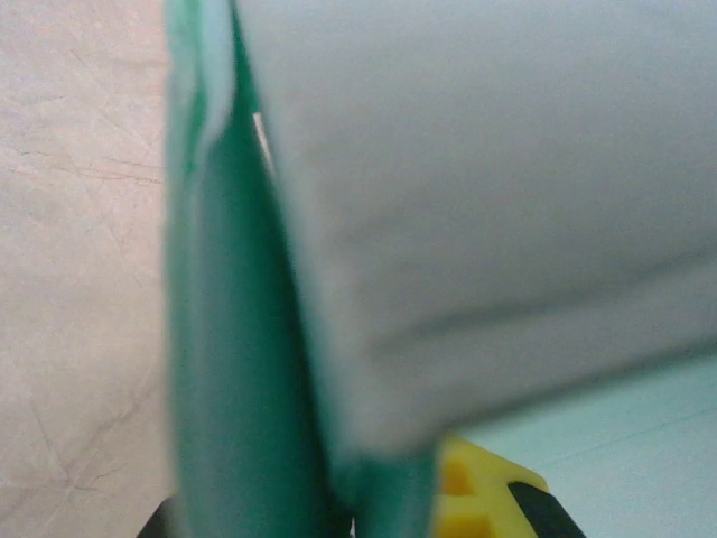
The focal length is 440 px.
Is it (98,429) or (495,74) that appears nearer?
(98,429)

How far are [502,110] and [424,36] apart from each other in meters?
0.05

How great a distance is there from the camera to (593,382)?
0.533 feet

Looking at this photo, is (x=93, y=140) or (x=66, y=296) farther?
(x=93, y=140)

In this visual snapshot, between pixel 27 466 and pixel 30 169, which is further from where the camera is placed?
pixel 30 169

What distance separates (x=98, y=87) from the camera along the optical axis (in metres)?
0.17

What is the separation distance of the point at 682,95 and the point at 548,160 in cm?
8.8

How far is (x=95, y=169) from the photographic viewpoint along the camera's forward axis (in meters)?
0.16

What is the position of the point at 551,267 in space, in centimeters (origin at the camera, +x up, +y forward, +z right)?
(0.1, 18.1, 8.3)

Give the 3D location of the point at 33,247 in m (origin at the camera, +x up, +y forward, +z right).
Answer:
(0.008, 0.144, -0.106)

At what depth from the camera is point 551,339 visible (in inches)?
6.52

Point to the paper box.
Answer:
[235, 370]

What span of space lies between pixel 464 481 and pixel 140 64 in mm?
202

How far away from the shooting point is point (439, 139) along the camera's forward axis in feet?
0.66

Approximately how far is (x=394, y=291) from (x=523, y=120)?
112 mm

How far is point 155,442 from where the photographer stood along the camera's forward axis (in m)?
0.15

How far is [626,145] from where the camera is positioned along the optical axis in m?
0.21

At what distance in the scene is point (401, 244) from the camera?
0.18m
